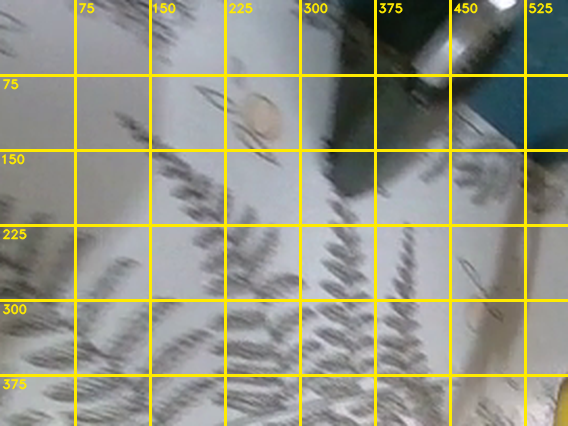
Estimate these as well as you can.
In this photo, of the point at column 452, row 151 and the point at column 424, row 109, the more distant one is the point at column 452, row 151.
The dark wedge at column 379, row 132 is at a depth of 0.136m.
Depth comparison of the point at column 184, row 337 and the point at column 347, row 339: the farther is the point at column 347, row 339.
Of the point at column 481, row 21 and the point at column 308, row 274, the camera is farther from the point at column 308, row 274.
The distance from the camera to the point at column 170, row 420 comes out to 0.123m.
